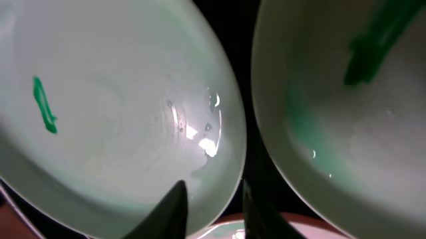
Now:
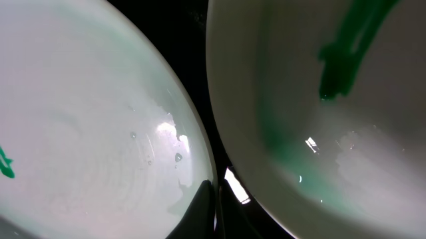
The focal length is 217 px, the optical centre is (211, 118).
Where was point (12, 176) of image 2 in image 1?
[55, 131]
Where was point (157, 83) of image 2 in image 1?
[198, 55]
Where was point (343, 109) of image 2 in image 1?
[363, 95]
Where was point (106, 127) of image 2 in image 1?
[145, 91]
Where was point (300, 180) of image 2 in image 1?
[314, 156]
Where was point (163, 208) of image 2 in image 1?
[186, 170]
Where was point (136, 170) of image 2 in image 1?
[167, 133]
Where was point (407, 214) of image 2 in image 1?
[404, 193]
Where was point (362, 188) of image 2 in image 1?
[368, 168]
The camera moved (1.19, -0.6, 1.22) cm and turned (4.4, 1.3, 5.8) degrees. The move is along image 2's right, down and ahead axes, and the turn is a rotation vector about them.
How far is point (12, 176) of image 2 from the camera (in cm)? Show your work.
Match in image 1: (55, 131)
Lens distortion: small
Without the rotation = (55, 131) rotated by (-4.4, -1.3, -5.8) degrees = (49, 165)
Disparity in x = 49 - 12 = 37 px
Pixels from centre = 49 - 211 = -162 px
Depth = (focal length × move right - pixels from centre × move ahead) / disparity = (217 × 1.19 - (-162) × 1.22) / 37 = (258.23 - (-197.64)) / 37 = 455.87 / 37 = 12.3 cm
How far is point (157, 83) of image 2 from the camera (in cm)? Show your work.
Match in image 1: (198, 55)
Lens distortion: small
Without the rotation = (198, 55) rotated by (-4.4, -1.3, -5.8) degrees = (188, 74)
Disparity in x = 188 - 157 = 31 px
Pixels from centre = 188 - 211 = -23 px
Depth = (focal length × move right - pixels from centre × move ahead) / disparity = (217 × 1.19 - (-23) × 1.22) / 31 = (258.23 - (-28.06)) / 31 = 286.29 / 31 = 9.2 cm
